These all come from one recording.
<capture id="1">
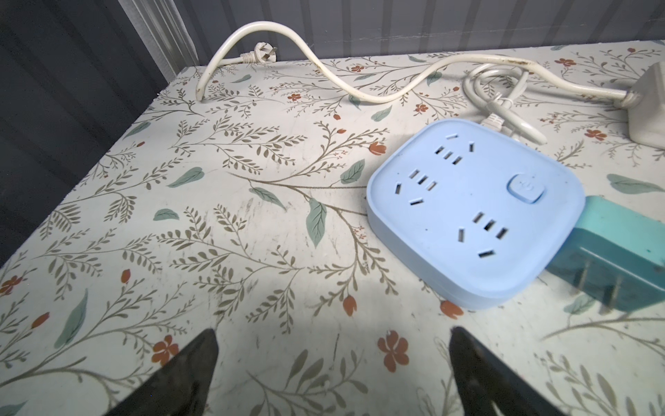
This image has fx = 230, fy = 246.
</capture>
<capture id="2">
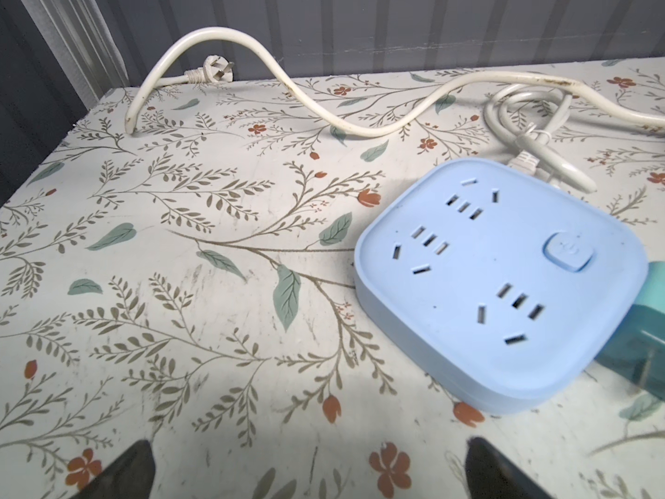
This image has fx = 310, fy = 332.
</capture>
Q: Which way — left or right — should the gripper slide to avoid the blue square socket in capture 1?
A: left
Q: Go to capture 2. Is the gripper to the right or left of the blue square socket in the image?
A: left
